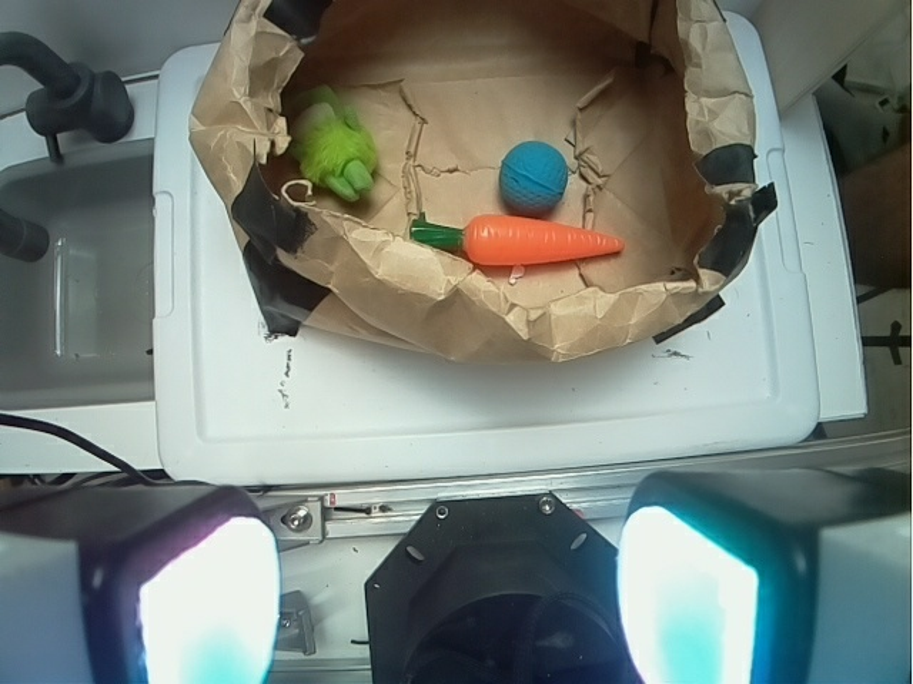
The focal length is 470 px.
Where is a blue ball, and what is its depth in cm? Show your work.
Location: (534, 170)
Endpoints: (533, 141), (533, 215)
Size in the image = 215 - 141 = 74 px
Actual size ≈ 4.3 cm
Depth = focal length · actual size / size in the image = 470 · 4.3 / 74 = 27.3 cm
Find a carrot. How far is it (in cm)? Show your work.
Location: (492, 241)
Endpoints: (412, 239), (622, 242)
Size in the image = √((622 - 412)² + (242 - 239)²) = 210 px
Actual size ≈ 12.6 cm
Depth = focal length · actual size / size in the image = 470 · 12.6 / 210 = 28.2 cm
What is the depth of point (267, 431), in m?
0.29
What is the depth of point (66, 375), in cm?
29.8
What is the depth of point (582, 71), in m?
0.30
